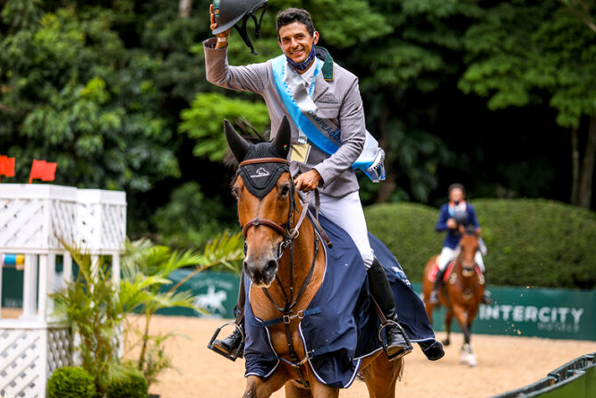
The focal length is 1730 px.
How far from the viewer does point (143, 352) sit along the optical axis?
18022mm

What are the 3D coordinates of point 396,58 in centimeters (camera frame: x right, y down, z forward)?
(301, -426, 5266)

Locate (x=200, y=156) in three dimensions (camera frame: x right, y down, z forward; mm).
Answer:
(-2995, -1311, 53443)

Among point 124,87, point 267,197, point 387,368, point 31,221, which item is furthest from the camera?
point 124,87

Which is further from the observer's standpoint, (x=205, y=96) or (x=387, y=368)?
(x=205, y=96)

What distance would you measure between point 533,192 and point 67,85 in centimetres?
1654

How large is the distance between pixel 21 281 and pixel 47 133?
5.51 meters

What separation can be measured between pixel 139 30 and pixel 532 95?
14.1m

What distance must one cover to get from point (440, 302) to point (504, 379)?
5.61m

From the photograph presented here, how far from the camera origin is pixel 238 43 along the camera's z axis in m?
51.9

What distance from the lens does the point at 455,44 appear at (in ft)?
172

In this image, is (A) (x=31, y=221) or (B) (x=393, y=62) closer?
(A) (x=31, y=221)

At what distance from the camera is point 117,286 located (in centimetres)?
1696

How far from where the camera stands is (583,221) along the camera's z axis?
4309cm

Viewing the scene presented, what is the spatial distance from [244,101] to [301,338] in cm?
4178

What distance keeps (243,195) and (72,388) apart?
6448 mm

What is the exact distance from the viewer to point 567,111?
1925 inches

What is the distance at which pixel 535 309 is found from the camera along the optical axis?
38005 mm

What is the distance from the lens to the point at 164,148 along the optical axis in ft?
181

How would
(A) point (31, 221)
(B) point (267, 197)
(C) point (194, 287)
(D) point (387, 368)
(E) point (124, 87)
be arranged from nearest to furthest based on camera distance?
(B) point (267, 197) → (D) point (387, 368) → (A) point (31, 221) → (C) point (194, 287) → (E) point (124, 87)

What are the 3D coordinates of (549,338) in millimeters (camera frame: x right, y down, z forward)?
(5524, 3051, 37905)

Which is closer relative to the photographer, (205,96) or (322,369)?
(322,369)

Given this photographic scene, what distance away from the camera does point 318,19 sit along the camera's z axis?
53154 millimetres
